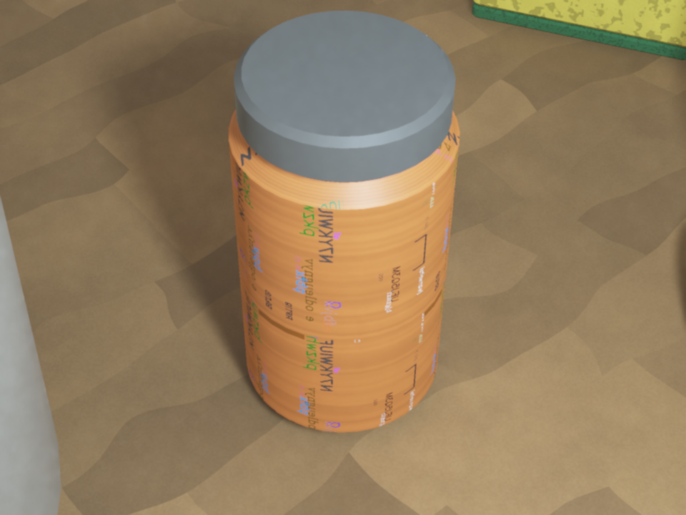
The real width of the jar at pixel (343, 214) is roughly 5.9 cm.
The longest side of the jar at pixel (343, 214) is approximately 12.7 cm.
